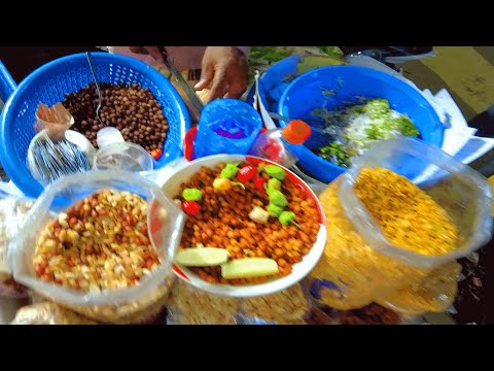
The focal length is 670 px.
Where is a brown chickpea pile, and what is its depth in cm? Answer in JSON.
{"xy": [245, 231], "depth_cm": 113.8}
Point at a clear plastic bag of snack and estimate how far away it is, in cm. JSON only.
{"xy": [388, 223], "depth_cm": 109.7}
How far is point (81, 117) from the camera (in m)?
1.382
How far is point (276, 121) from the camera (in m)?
1.360
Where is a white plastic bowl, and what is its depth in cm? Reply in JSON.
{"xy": [247, 289], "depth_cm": 106.5}
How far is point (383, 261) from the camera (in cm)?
104.7
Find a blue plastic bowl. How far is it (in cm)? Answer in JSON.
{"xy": [352, 93], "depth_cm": 150.0}
